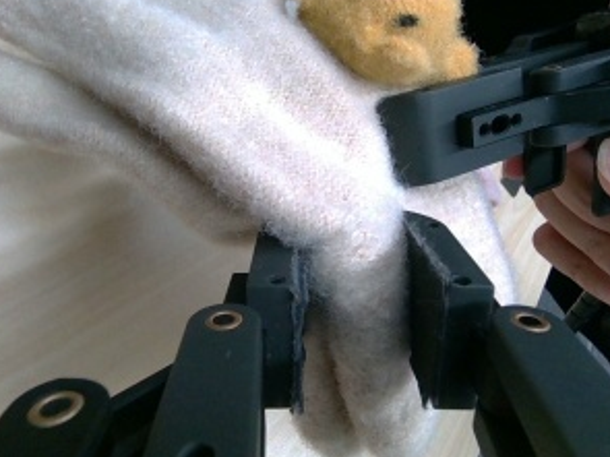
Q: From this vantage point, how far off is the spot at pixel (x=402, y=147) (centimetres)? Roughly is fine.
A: 12 cm
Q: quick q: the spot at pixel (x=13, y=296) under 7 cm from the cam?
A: No
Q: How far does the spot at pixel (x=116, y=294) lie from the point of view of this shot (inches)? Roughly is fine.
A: 7 in
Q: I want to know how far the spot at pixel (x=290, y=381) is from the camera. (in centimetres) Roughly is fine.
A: 8 cm
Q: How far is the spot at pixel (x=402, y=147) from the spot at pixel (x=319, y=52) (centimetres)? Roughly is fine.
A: 3 cm
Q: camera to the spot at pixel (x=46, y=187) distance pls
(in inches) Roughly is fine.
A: 8 in
